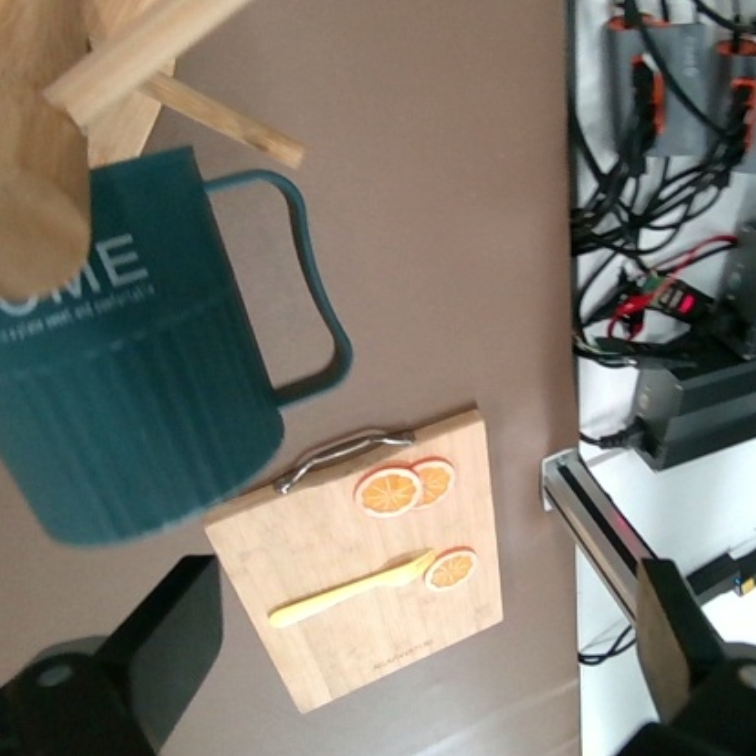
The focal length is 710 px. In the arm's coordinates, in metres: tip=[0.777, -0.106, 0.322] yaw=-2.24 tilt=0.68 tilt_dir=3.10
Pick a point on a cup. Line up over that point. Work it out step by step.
Cup: pixel (84, 377)
Going straight down, the gripper lands at: (208, 149)
Error right in the image ≈ -0.060 m
Error up in the image ≈ 0.038 m (as if seen from straight overhead; perspective puts the point's pixel below the landing spot)
Image right, in the arm's axes = (cos(yaw), sin(yaw)) = (cos(-2.24), sin(-2.24)) = (-0.620, -0.784)
Image up, in the arm's axes = (-sin(yaw), cos(yaw)) = (0.784, -0.620)
Move = error right * image right + error up * image up = -0.060 * (-0.620, -0.784) + 0.038 * (0.784, -0.620) = (0.067, 0.023) m
New position = tip + move = (0.777, -0.106) + (0.067, 0.023) = (0.844, -0.083) m
Distance to move = sqrt(0.067^2 + 0.023^2) = 0.071 m
Lined up before moving (within 0.02 m)? 0.071 >= 0.02, so no
